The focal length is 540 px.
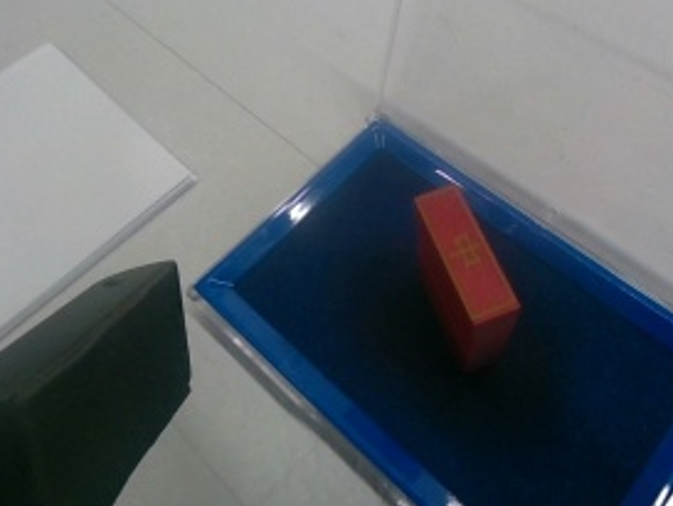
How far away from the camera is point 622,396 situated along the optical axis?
0.129 metres

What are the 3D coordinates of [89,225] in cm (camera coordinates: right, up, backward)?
(-8.6, 1.0, -19.9)

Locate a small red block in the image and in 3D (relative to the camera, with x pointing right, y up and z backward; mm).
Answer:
[467,275], at (27, -4, -107)

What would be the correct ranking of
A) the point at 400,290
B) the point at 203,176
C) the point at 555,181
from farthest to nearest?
the point at 203,176, the point at 555,181, the point at 400,290

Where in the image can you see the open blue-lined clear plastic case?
(398, 445)

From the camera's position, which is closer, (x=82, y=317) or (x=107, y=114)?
(x=82, y=317)

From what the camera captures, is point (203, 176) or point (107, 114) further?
point (107, 114)

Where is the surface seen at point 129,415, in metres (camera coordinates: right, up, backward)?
(-0.028, -0.023, -0.078)

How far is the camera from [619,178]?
0.566ft

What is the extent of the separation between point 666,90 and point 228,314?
0.175m

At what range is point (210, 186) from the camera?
0.655 ft

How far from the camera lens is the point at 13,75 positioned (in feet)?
0.793

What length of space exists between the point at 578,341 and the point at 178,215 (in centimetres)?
13.9

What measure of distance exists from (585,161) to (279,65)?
127mm

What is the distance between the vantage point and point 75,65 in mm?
239

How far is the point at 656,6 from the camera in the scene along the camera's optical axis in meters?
0.205

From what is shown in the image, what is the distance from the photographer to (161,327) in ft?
0.283

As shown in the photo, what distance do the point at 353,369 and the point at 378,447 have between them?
0.070 ft

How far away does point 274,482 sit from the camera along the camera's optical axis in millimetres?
150
